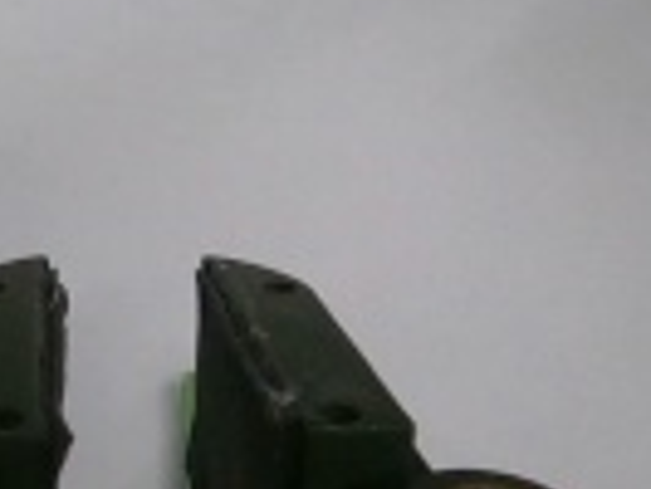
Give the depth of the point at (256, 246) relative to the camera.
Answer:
Roughly 16.0 centimeters from the viewpoint.
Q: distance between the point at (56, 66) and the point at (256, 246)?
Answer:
Estimated: 4.2 centimeters.
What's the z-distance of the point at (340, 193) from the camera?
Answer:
Looks like 17.1 centimeters.
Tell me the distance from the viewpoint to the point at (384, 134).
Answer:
Roughly 18.0 centimeters from the viewpoint.
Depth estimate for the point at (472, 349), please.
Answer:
Close to 16.6 centimeters.
